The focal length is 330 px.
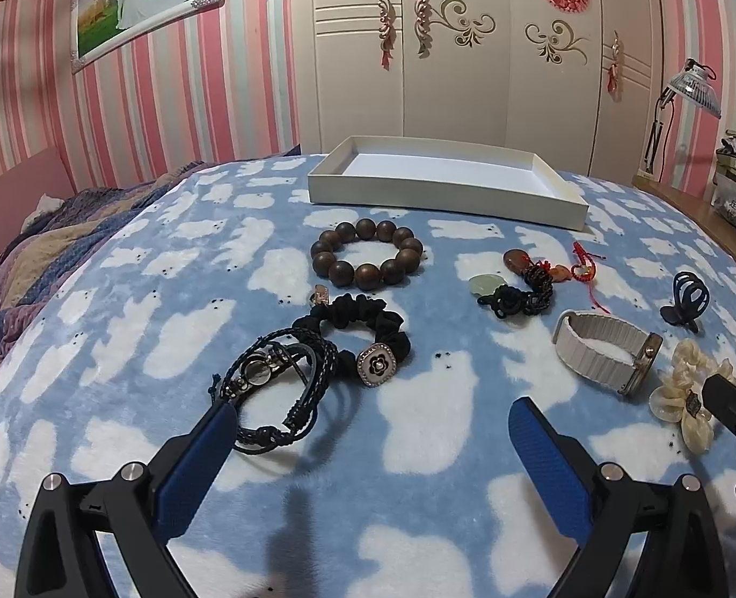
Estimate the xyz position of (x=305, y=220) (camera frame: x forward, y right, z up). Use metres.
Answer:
(0.343, -0.067, 0.084)

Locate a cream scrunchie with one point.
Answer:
(688, 387)

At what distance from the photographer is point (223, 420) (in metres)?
0.10

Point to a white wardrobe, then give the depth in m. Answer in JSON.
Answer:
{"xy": [457, 75], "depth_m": 0.988}

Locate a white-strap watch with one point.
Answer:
(607,352)

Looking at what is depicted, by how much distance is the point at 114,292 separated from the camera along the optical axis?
0.25 metres

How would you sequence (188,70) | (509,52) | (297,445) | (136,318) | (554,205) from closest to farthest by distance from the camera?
(297,445)
(136,318)
(554,205)
(509,52)
(188,70)

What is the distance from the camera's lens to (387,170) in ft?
1.56

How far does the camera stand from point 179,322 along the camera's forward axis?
0.720ft

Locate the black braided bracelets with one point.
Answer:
[280, 392]

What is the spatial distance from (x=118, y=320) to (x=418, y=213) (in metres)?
0.32

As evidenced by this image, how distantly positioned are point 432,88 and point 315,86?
0.43 m

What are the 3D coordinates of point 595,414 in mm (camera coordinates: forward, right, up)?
(151, 133, -66)

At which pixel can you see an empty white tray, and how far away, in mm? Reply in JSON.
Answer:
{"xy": [446, 194], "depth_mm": 344}

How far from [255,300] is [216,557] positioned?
0.18 metres

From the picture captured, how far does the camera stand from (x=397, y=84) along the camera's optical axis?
1031 mm

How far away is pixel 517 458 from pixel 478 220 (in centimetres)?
26.7

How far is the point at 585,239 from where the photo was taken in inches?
12.61

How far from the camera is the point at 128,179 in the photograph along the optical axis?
183.4 cm

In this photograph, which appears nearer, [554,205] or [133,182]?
[554,205]

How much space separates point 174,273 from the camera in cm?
27.1

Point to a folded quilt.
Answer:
[22, 269]

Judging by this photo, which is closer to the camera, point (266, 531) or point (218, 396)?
point (266, 531)
